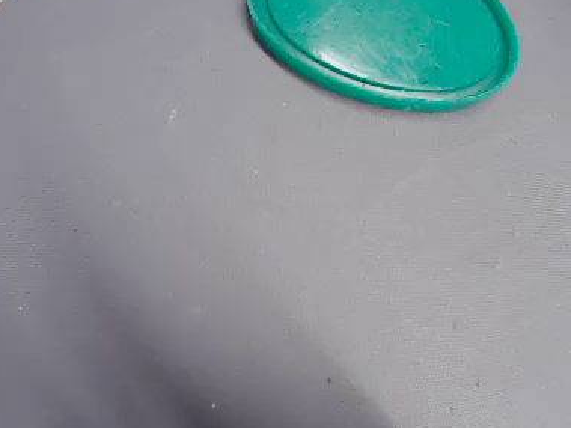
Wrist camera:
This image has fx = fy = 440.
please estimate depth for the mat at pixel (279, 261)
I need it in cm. 9.6 centimeters
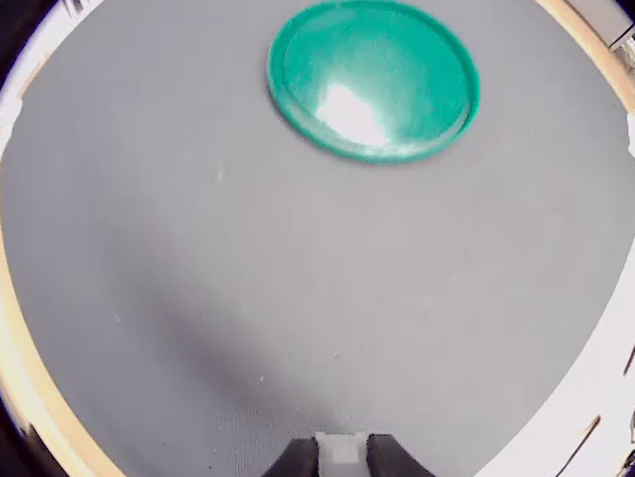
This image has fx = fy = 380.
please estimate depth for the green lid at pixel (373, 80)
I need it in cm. 13.4 centimeters
